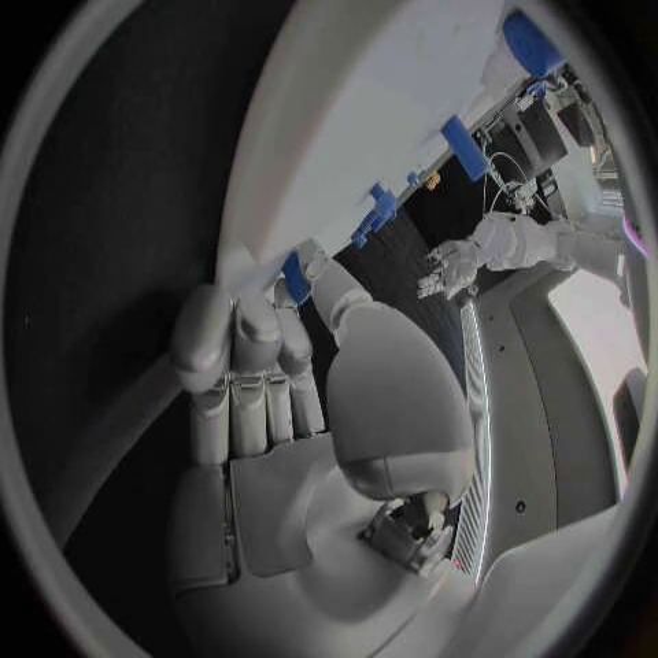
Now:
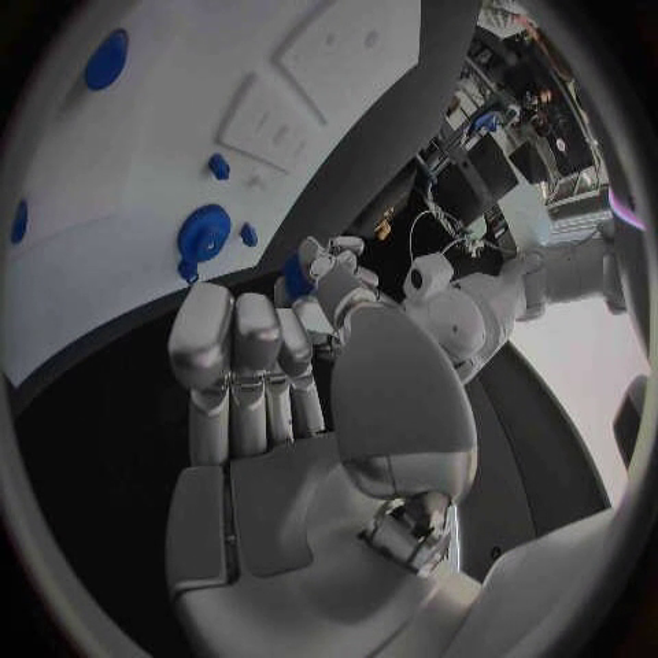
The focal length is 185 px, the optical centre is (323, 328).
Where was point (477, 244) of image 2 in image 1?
[527, 202]
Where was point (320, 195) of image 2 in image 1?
hidden
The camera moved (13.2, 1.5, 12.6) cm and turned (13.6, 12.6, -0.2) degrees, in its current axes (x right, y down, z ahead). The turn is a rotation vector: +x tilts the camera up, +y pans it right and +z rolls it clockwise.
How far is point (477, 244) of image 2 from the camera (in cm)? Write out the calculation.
In image 1: (527, 202)
Lens distortion: too large to triangulate
Estimated depth ≈ 139.9 cm
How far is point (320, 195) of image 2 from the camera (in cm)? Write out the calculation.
In image 1: hidden, so can't triangulate
Estimated depth ≈ 31.5 cm
